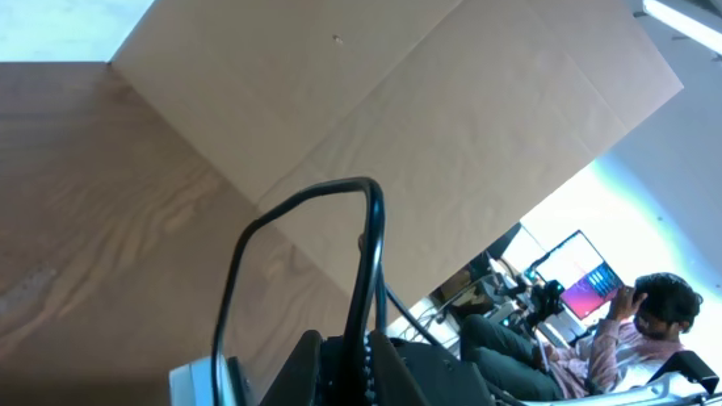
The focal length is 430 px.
point x=221, y=111 distance from viewpoint (m): 0.862
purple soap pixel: can't see any purple soap
point x=717, y=139 depth from viewpoint (m): 3.263
cardboard wall (x, y): x=448, y=99
